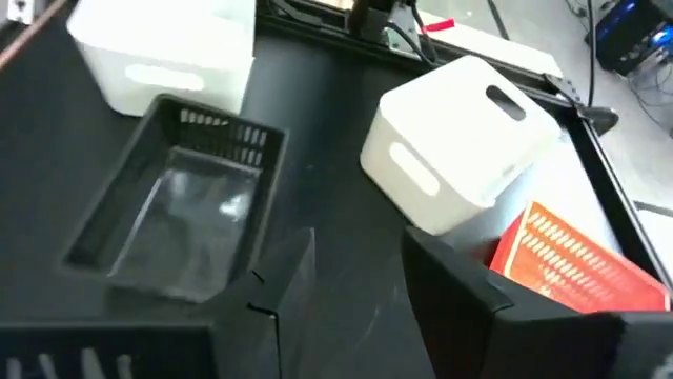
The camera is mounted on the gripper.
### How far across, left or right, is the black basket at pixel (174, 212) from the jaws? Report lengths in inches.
6 left

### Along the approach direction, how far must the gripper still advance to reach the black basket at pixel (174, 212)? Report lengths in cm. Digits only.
17

